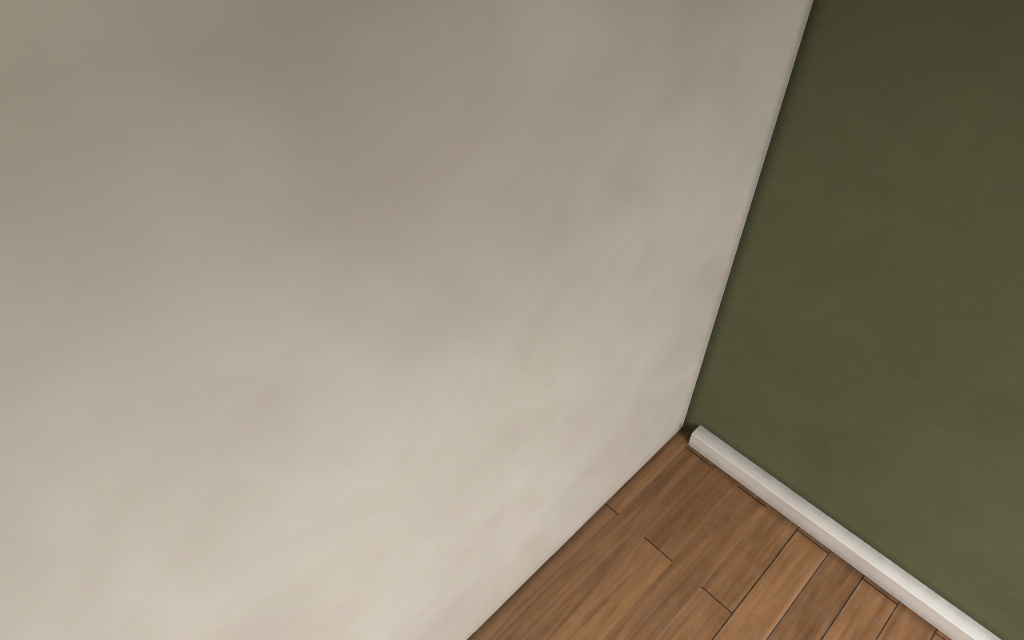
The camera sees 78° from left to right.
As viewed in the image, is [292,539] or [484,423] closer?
[292,539]

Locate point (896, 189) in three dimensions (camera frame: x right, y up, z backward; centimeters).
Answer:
(95.8, 32.5, -158.4)

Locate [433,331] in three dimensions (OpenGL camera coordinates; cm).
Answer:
(-13.9, -2.0, -112.7)

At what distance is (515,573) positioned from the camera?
2.208m

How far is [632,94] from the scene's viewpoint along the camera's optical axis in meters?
1.175

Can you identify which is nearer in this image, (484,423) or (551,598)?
(484,423)

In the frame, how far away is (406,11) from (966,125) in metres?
1.301

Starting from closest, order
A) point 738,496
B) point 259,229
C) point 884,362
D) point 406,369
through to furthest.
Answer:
point 259,229 < point 406,369 < point 884,362 < point 738,496

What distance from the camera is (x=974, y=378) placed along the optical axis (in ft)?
5.551

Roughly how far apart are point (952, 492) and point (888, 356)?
491 mm

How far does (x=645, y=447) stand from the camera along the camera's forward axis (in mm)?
2541

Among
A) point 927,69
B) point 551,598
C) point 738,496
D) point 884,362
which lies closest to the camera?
point 927,69

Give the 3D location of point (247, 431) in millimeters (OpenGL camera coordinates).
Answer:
(-388, -164, -933)

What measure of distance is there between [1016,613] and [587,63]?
219.8cm

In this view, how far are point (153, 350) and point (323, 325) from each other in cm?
23.2

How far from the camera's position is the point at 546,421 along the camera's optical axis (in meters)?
1.697

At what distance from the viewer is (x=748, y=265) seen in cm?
205.4

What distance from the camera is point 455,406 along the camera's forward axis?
1319 millimetres

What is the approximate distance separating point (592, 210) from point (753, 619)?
5.680ft

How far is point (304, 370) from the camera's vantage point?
3.117 feet

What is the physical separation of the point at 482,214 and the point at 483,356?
1.136ft

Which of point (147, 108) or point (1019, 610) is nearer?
point (147, 108)

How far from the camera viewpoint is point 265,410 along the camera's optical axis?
3.073 ft
